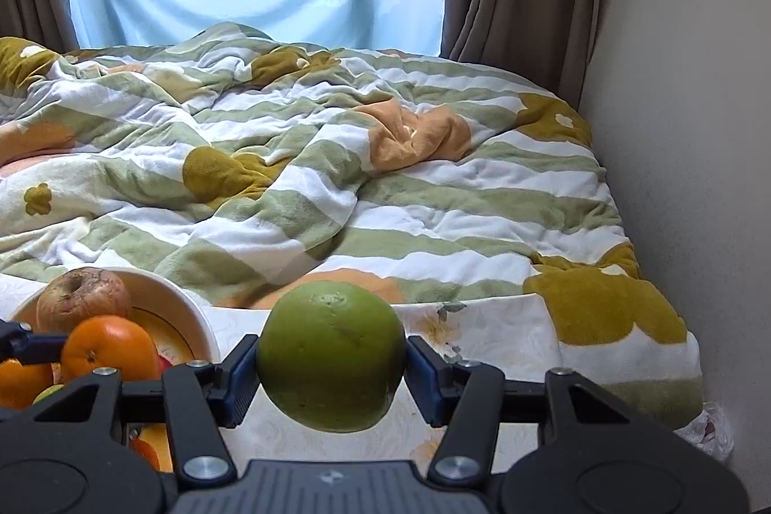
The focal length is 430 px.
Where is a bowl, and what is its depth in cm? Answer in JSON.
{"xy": [169, 315], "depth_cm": 29.2}
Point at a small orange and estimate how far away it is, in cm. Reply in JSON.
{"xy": [115, 341], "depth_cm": 17.5}
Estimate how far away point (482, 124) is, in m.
0.79
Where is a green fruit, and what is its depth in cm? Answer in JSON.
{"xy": [331, 346], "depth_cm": 11.3}
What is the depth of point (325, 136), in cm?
69.5
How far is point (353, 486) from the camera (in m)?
0.05
